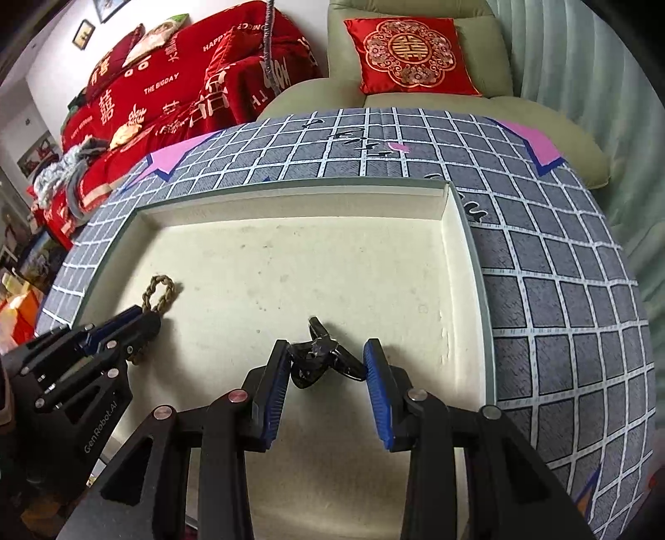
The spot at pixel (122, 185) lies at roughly 345 millimeters from the camera.
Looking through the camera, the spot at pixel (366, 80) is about 636 millimeters away.
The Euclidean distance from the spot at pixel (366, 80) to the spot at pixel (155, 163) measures 694 millimeters.
